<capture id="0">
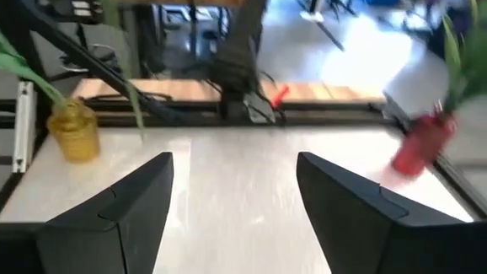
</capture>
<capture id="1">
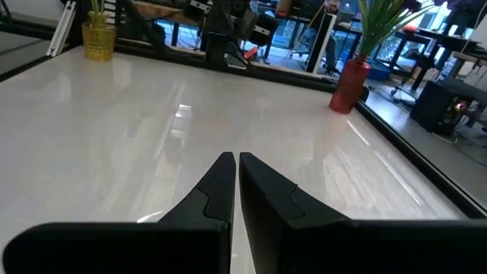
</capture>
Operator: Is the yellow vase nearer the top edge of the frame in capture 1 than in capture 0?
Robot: yes
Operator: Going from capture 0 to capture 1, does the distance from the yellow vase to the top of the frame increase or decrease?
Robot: decrease
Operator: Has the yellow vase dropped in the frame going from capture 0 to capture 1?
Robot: no
